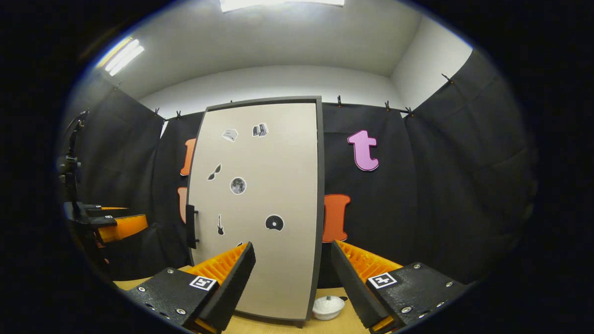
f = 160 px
Tell me the distance from the viewpoint to the spot at 368,244.
Approx. 32.5 in
Could you estimate how far the spot at 261,220 is from the camera?
Approx. 14.1 in
How distant is the spot at 261,220 from the spot at 275,194?
Approx. 3.2 in
From the camera's point of view, is the spot at 221,97 more than 140 in away? (yes/no)
No
Estimate the real-world distance between the spot at 300,69 and the spot at 221,97.
Approx. 43.0 in
i need the depth for the spot at 268,118
Approx. 17.0 in
More than 12 in between the camera and the spot at 215,139? (yes/no)
Yes
